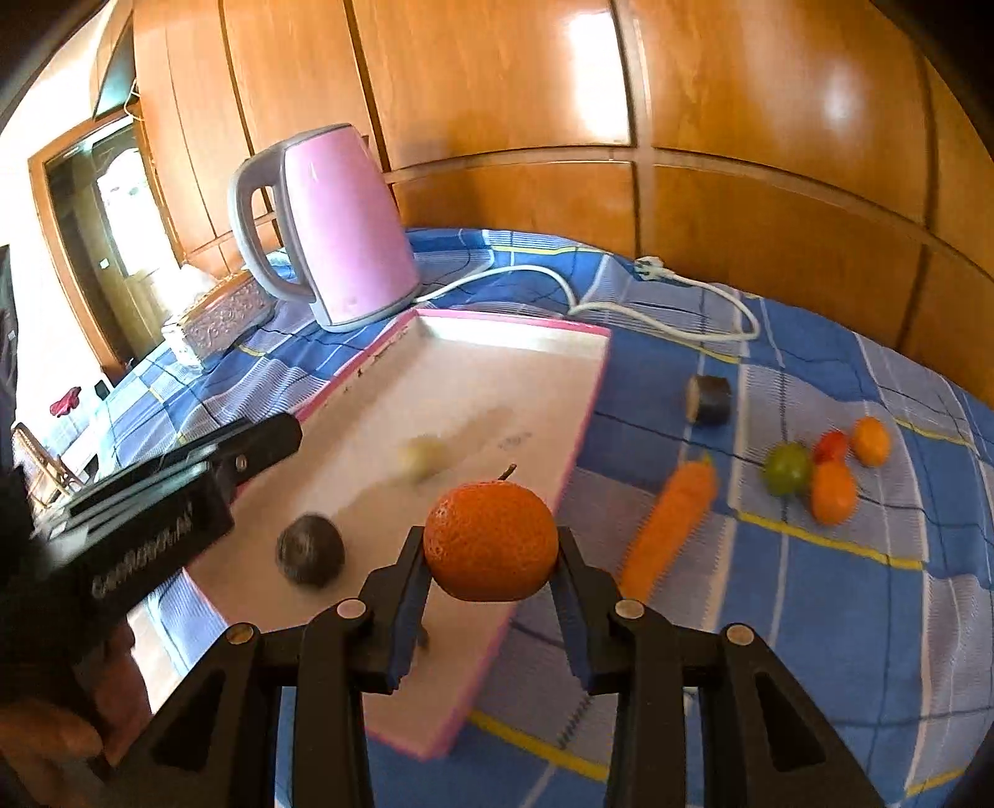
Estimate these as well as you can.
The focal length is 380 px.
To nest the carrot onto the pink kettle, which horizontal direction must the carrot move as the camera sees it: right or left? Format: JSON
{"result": "left"}

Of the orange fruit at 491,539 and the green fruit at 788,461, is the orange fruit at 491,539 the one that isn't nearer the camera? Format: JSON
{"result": "no"}

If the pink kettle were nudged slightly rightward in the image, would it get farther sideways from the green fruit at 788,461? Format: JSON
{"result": "no"}

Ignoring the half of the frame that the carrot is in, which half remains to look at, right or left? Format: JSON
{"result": "left"}

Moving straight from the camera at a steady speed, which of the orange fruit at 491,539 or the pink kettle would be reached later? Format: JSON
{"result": "the pink kettle"}

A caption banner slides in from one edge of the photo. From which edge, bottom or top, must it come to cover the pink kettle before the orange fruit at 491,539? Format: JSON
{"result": "top"}

